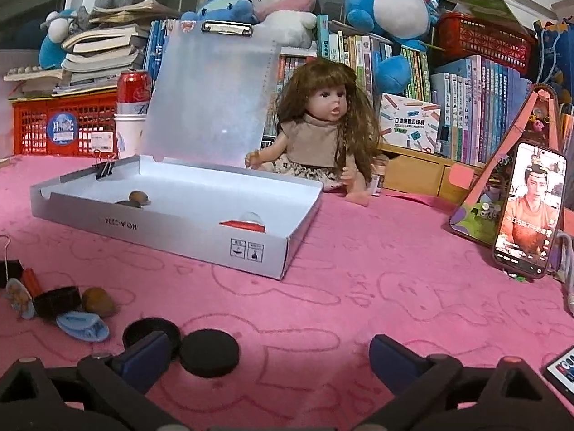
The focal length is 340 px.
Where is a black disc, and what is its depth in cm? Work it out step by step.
Position in the image: (209, 353)
Endpoints: (180, 353), (239, 353)
Span in the image = 239 − 180 = 59 px
Physical span ≈ 3.2 cm
Distance = focal length × physical span / span in the image = 340 × 3.2 / 59 = 18.4 cm
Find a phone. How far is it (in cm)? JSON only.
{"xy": [532, 210], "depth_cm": 32.2}
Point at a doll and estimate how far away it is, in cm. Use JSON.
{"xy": [328, 136], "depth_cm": 52.2}
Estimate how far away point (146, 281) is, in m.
0.240
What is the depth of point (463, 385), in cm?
7.5
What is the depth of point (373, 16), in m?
0.530
